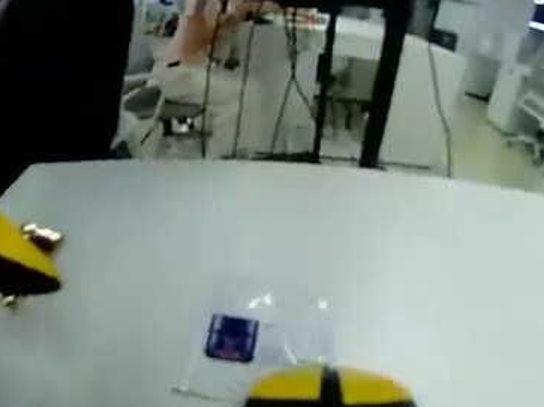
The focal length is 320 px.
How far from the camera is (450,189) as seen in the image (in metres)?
0.241

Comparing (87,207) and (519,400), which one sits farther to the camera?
(87,207)

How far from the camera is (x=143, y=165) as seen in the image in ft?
0.847

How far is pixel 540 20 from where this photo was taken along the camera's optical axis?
9.533 ft

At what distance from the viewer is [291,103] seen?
1609 mm

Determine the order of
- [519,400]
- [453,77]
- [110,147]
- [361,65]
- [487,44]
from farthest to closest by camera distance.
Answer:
[487,44] → [361,65] → [453,77] → [110,147] → [519,400]

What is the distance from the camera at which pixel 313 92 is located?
1547 millimetres

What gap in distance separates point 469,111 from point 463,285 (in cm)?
389.9

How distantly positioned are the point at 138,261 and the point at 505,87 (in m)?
3.684

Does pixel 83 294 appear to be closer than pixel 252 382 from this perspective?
No

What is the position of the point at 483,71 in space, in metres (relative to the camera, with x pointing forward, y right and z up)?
(3.294, 2.739, 1.909)

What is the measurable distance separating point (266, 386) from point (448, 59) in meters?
1.812

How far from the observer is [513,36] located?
2.357m

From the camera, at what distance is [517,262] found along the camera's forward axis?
0.169 meters

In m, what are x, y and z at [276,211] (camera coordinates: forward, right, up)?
(0.208, 0.003, -0.005)

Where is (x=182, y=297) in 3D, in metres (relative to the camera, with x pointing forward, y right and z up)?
(0.152, -0.047, -0.046)

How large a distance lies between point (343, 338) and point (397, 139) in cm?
184.6

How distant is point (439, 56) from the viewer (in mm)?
1390

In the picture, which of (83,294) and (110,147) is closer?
(83,294)

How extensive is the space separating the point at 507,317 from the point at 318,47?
152.2cm

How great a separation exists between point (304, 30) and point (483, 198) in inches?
56.08

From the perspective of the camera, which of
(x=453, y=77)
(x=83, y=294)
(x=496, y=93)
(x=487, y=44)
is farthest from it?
(x=487, y=44)

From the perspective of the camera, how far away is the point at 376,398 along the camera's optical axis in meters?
0.077
